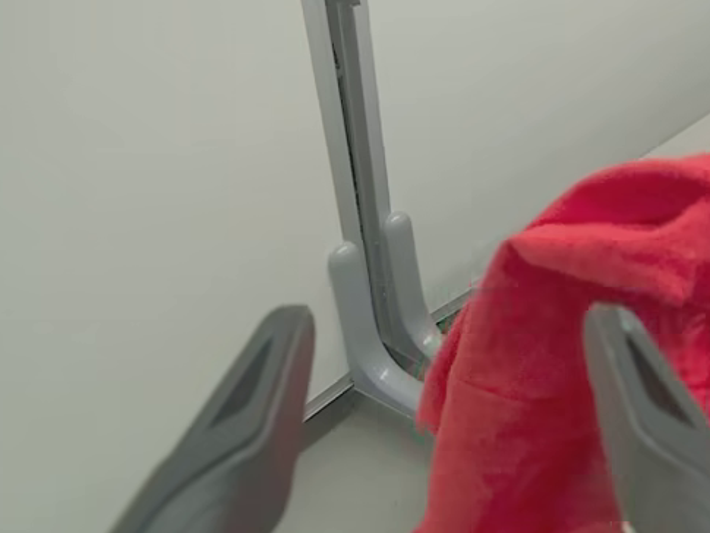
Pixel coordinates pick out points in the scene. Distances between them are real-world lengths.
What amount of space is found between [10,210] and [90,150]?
6.9 cm

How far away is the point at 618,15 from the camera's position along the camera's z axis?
96.2cm

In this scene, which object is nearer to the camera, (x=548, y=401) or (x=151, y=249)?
(x=548, y=401)

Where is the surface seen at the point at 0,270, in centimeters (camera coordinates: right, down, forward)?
(-24.8, 0.3, 55.0)

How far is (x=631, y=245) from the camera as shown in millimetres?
107

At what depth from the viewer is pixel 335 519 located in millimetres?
758

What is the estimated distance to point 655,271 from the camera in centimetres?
10.4

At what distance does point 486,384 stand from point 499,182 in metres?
0.81

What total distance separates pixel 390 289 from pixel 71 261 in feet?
1.17

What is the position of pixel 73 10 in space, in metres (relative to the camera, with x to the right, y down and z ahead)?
(-0.190, -0.176, 0.526)

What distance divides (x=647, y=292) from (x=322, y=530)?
70.1cm

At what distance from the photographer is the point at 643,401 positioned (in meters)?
0.08

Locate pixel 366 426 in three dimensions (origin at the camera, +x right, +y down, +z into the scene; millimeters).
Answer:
(16, 193, 866)

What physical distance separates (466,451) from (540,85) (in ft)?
2.74

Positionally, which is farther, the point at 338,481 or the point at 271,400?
the point at 338,481

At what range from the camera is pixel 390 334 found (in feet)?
2.85

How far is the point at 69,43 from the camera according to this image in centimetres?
53.1

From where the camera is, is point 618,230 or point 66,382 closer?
point 618,230

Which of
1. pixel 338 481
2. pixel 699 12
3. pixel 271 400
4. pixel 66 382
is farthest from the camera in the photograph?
pixel 699 12

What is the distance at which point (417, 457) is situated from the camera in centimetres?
80.6

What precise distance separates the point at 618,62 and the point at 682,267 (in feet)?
3.29

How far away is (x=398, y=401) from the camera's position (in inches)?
30.80

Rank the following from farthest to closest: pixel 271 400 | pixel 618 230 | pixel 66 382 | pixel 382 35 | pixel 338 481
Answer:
pixel 338 481 → pixel 382 35 → pixel 66 382 → pixel 618 230 → pixel 271 400
